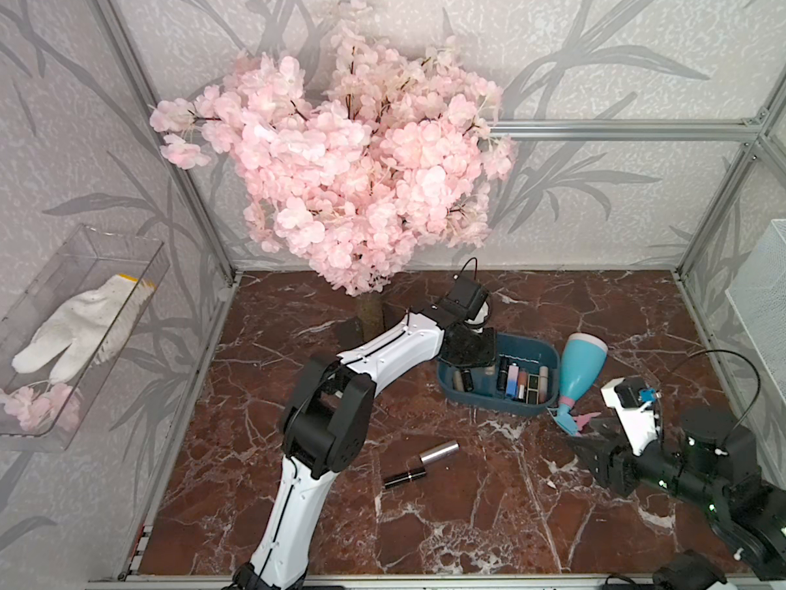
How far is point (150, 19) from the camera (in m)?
0.821
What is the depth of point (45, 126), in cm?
70.2
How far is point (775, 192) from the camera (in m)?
0.959
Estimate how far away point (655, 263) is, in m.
1.264
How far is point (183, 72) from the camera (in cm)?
88.8
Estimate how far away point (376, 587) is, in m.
0.784
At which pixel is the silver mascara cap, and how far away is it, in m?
(447, 450), 0.910 m
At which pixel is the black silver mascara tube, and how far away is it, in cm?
(410, 476), 87.5 cm
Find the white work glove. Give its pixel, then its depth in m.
(88, 329), 0.686 m
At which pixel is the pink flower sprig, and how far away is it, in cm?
(60, 406), 57.1 cm
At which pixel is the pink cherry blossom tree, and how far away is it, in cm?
(360, 164), 68.0 cm
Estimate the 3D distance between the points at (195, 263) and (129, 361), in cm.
30.9
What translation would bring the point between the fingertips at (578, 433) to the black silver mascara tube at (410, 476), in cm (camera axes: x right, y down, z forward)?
-25.5, 12.1, 17.1
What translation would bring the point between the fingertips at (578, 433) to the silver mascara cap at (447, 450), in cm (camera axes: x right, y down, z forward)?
-18.7, 8.3, 20.6
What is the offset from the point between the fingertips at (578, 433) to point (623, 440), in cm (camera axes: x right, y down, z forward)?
2.7, -1.6, -9.9
